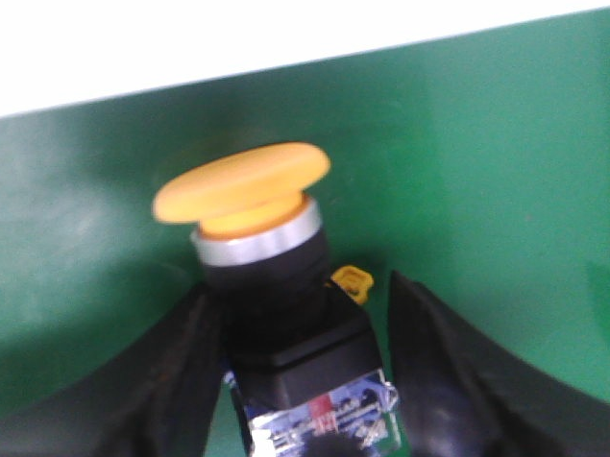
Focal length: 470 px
### What is the depth value of the spot at (146, 395)?
1) 12 cm 2) 4 cm 3) 19 cm 4) 7 cm
4

### which is nearer, the spot at (5, 362) or the spot at (519, 437)
1) the spot at (519, 437) 2) the spot at (5, 362)
1

### Estimate depth: the spot at (220, 301).
1) 32 cm 2) 19 cm 3) 11 cm
3

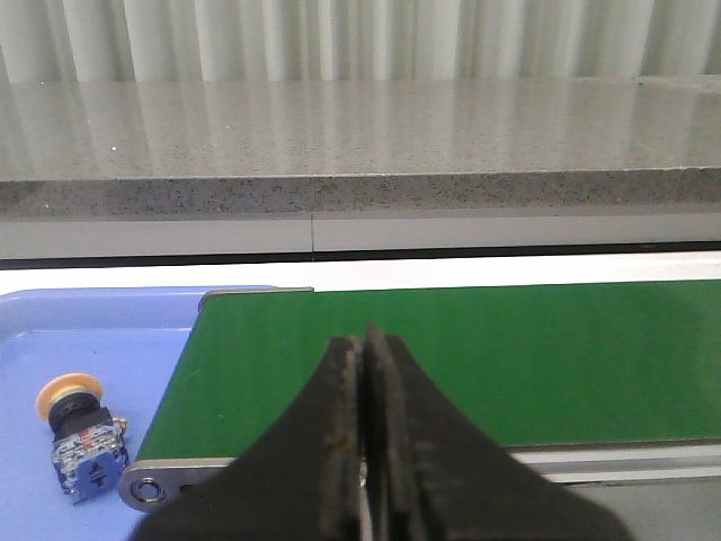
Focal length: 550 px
### What is the depth value of the spot at (2, 220)?
1) 56 cm 2) 522 cm 3) 248 cm 4) 118 cm
1

### which is nearer, the spot at (349, 302) or the spot at (254, 422)
1) the spot at (254, 422) 2) the spot at (349, 302)
1

### Estimate depth: the spot at (519, 184).
1) 37 cm 2) 127 cm 3) 56 cm 4) 84 cm
3

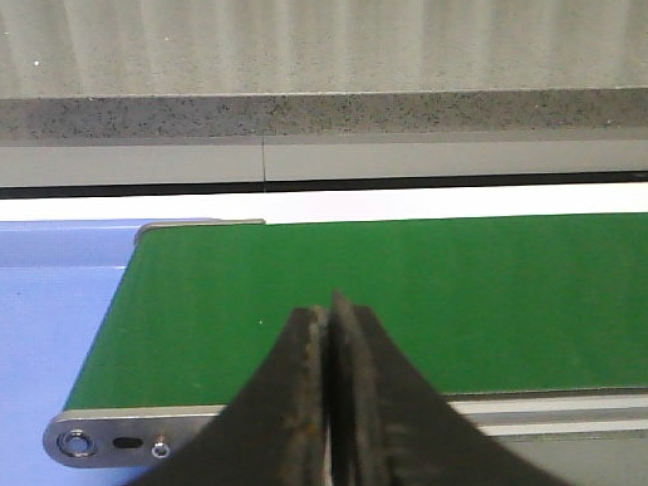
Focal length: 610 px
### What is the depth value of the spot at (176, 317)?
1) 7 cm 2) 31 cm 3) 14 cm
2

### which is nearer, the spot at (619, 137) or the spot at (554, 398)
1) the spot at (619, 137) 2) the spot at (554, 398)
2

### Estimate depth: the spot at (475, 418).
1) 26 cm 2) 12 cm 3) 56 cm 4) 121 cm
1

